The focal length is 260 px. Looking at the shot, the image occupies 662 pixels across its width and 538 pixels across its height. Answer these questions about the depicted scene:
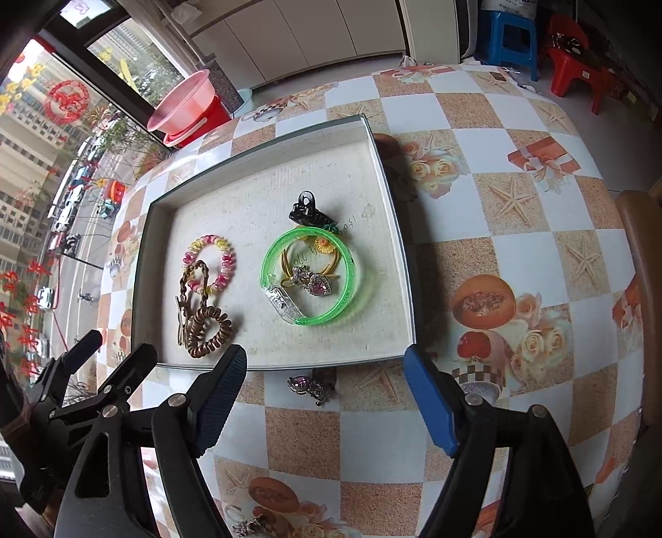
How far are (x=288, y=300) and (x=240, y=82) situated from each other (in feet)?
5.493

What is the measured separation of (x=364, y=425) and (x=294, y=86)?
165.8cm

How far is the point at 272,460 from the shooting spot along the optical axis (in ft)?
0.594

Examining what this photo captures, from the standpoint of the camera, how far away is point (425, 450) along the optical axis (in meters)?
0.148

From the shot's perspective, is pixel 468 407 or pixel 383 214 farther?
pixel 383 214

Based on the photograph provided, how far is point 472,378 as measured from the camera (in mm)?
152

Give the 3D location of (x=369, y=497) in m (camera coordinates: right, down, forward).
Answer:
(0.036, 0.173, 0.149)

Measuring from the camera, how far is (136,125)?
2.805 feet

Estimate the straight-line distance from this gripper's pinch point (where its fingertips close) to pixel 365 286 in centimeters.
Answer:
7.8

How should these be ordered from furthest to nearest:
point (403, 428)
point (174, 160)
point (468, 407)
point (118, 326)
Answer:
point (174, 160), point (118, 326), point (403, 428), point (468, 407)

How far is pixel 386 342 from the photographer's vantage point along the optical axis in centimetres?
17.9

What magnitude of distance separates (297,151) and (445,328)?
217mm

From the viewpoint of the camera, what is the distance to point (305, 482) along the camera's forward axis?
167 mm

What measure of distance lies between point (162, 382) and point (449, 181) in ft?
1.212

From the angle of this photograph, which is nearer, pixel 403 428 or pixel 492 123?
pixel 403 428

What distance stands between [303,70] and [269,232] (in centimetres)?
152.5

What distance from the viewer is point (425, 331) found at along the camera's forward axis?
173 mm

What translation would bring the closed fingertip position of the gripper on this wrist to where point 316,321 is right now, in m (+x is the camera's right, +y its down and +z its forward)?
(-0.007, -0.008, 0.055)

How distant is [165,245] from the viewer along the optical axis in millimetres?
289

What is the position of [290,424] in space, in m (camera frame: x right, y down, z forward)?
(-0.028, 0.117, 0.186)

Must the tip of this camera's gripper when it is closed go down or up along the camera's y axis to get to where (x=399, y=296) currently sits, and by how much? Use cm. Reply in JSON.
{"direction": "up", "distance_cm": 2.6}

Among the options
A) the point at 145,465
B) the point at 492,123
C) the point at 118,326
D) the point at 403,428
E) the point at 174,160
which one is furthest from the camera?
the point at 174,160

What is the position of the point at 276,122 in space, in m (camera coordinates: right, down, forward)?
(-0.061, -0.202, 0.272)

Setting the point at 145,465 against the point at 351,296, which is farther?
the point at 145,465

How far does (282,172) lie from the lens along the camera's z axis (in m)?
0.249

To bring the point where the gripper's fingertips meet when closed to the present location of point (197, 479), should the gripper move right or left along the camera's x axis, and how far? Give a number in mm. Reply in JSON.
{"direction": "left", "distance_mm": 33}

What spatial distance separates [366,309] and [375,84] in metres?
0.277
